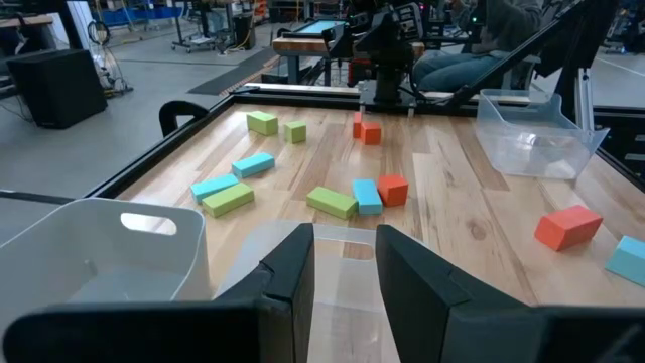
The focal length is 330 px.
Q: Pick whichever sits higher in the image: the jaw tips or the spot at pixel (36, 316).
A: The jaw tips are higher in the image.
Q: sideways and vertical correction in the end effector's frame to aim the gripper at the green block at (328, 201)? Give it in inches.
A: The in-plane displacement from the gripper axis to the green block at (328, 201) amounts to 0.3 in to the left and 4.2 in down.
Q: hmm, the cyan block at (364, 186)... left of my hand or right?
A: Easy: right.
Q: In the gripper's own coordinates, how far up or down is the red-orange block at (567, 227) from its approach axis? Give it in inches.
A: The gripper's vertical error to the red-orange block at (567, 227), expressed in its own frame, is 4.2 in down.
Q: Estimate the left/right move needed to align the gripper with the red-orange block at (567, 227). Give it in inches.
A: Roughly 9.9 in to the right for the red-orange block at (567, 227).
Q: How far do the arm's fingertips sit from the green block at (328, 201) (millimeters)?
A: approx 306 mm
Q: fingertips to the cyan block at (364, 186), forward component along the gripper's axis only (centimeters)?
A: About 32.2 cm.
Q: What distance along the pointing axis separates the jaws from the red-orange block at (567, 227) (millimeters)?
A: Approx. 215 mm.
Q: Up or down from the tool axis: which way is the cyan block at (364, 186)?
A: To aim directly at the cyan block at (364, 186), the end effector must shift, in its own frame, down.
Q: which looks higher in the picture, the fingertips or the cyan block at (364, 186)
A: The cyan block at (364, 186) is higher in the picture.
